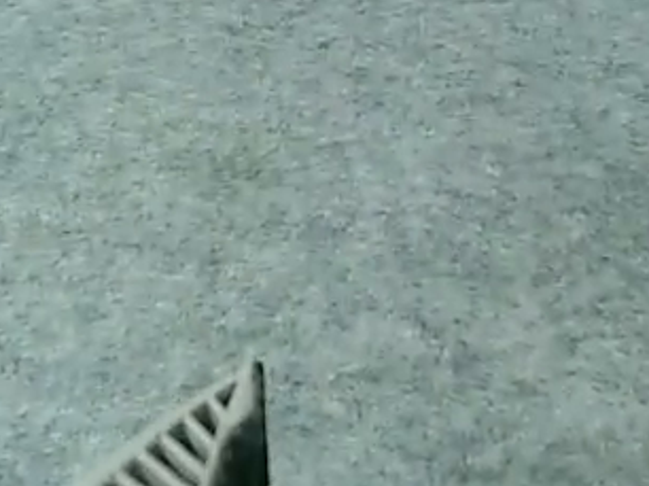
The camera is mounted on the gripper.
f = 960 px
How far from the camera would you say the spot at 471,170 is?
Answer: 28cm
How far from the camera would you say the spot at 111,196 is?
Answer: 29cm
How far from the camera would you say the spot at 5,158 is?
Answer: 31cm
